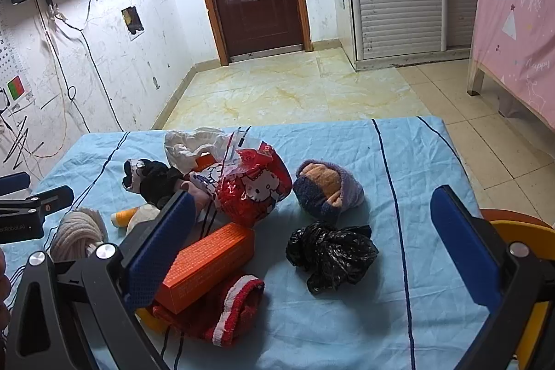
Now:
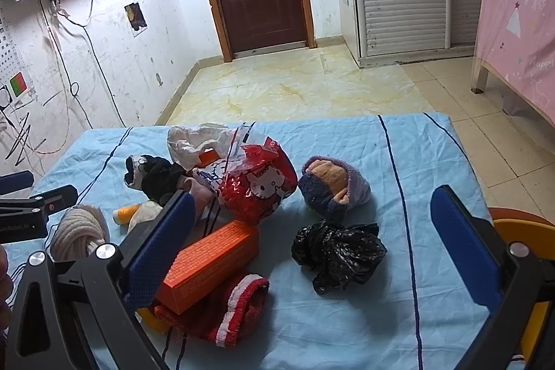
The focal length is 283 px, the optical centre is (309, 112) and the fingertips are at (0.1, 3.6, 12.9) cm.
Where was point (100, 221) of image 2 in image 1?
[99, 224]
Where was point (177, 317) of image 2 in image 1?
[174, 317]
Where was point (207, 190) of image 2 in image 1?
[203, 193]
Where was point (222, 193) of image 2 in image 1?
[218, 196]
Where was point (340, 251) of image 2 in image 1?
[333, 252]
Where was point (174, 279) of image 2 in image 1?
[172, 279]
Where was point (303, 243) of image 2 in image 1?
[297, 244]
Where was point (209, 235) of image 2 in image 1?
[205, 237]
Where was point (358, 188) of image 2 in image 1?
[351, 191]
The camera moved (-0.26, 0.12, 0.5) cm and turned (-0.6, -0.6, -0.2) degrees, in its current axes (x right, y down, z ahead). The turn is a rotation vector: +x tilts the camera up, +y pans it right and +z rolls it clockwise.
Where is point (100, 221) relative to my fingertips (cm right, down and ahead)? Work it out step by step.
Same point in image 1: (99, 224)
Lens distortion: too large to triangulate
Depth ≈ 18.4 cm
Right of the camera ≈ -18.4 cm
Down from the camera ≈ 9.5 cm
Offset = (right, down, depth) − fingertips = (-18.4, 9.5, 18.4) − (0.1, 3.6, 12.9) = (-18.5, 5.9, 5.5) cm
Would closing now pinch that exact spot? no
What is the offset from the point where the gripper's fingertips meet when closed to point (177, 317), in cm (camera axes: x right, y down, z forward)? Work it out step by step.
Same point in image 1: (174, 317)
Lens distortion: too large to triangulate
Depth ≈ 12.3 cm
Right of the camera ≈ -8.0 cm
Down from the camera ≈ 12.4 cm
Offset = (right, down, depth) − fingertips = (-8.0, 12.4, 12.3) − (0.1, 3.6, 12.9) = (-8.1, 8.8, -0.6) cm
Would closing now pinch that exact spot? no
